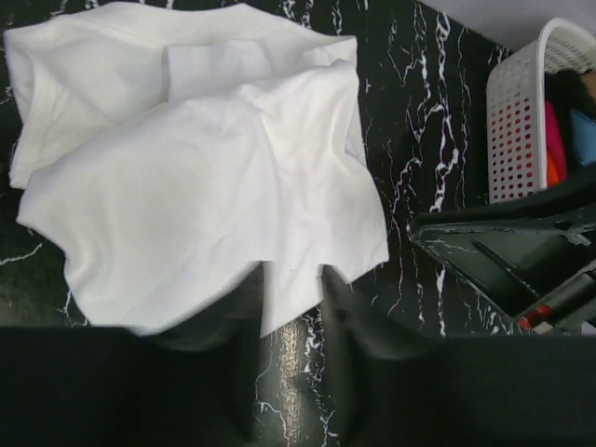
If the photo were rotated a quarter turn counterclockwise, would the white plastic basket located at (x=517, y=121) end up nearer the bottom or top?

Top.

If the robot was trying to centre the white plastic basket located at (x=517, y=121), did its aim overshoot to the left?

Yes.

